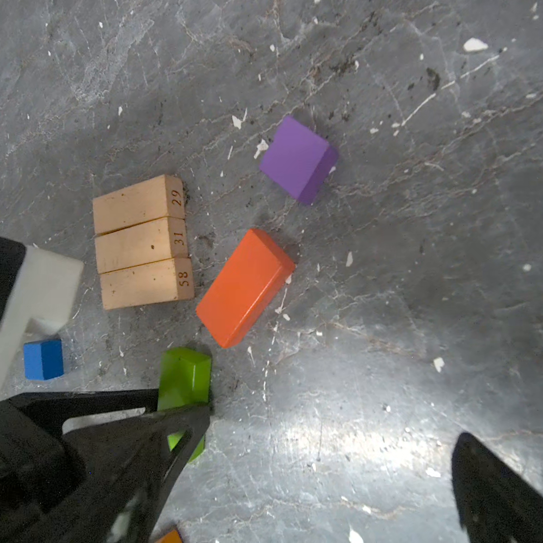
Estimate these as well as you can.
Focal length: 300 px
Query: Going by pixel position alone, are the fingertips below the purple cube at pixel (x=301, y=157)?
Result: Yes
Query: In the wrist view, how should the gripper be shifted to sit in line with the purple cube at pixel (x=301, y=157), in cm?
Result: Left: 0.2 cm and up: 6.8 cm
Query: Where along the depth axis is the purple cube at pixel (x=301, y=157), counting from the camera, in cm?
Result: About 14.9 cm
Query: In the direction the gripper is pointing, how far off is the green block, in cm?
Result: About 7.7 cm
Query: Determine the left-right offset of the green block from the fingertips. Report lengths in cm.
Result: Left: 7.4 cm
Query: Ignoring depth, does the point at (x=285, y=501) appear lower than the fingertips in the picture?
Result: Yes
